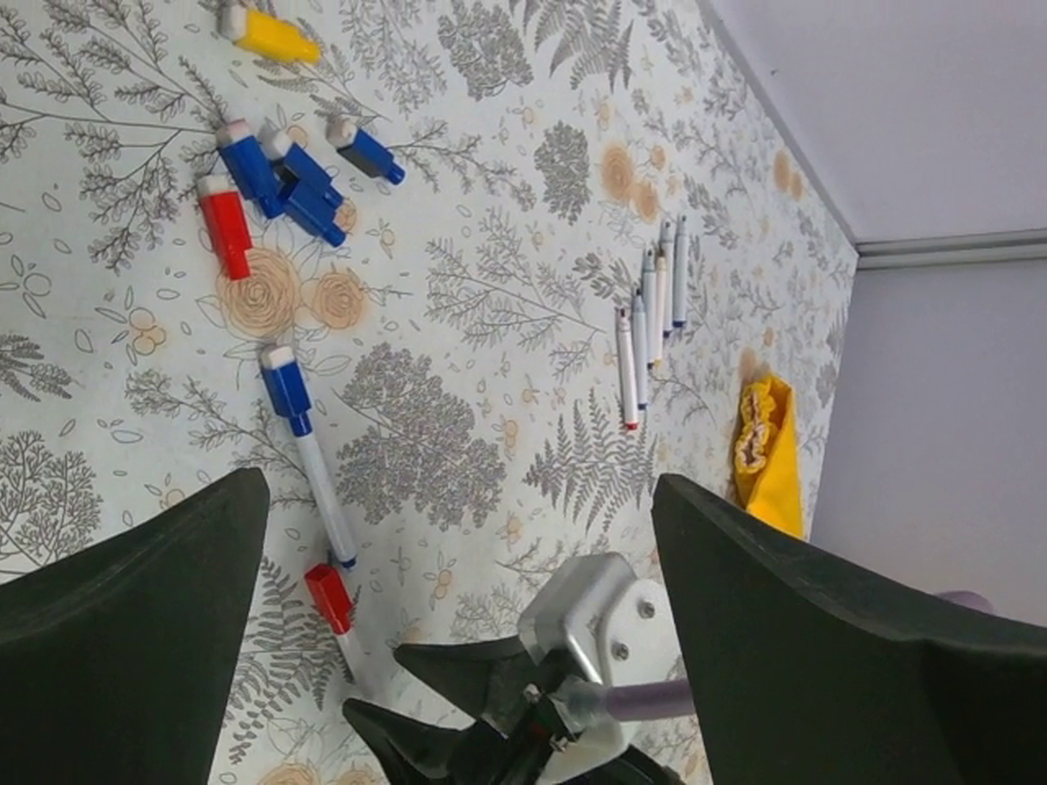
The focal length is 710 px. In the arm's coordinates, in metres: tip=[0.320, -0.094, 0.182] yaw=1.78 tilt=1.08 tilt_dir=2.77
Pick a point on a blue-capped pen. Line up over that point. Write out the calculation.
Blue-capped pen: at (305, 442)
Where the gripper would land: (145, 433)
Error right in the image ≈ 0.067 m
Error up in the image ≈ -0.007 m
Image right, in the arm's axes = (cos(yaw), sin(yaw)) = (cos(1.78), sin(1.78)) = (-0.208, 0.978)
Image up, in the arm's axes = (-sin(yaw), cos(yaw)) = (-0.978, -0.208)
Move = error right * image right + error up * image up = 0.067 * (-0.208, 0.978) + (-0.007) * (-0.978, -0.208) = (-0.007, 0.067) m
Goal = tip + move = (0.320, -0.094) + (-0.007, 0.067) = (0.313, -0.027) m
Length of the move = sqrt((-0.007)^2 + 0.067^2) = 0.067 m
Lined up to begin with (within 0.02 m)? 0.067 >= 0.02, so no
